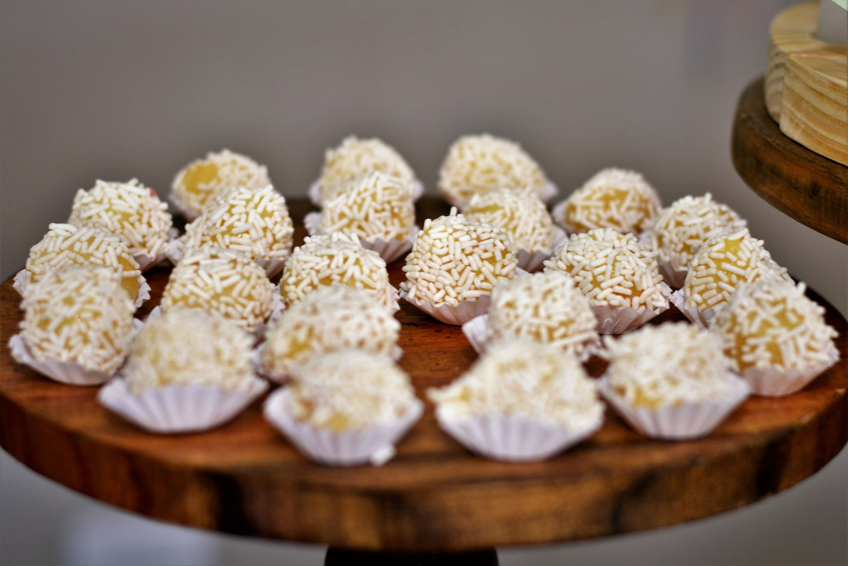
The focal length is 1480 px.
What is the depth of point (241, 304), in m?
0.402
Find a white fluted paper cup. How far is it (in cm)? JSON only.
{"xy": [512, 435], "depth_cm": 34.6}
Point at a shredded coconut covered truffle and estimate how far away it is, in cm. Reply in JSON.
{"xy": [524, 386], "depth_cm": 34.9}
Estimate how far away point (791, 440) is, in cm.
36.5
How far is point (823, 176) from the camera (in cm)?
41.5
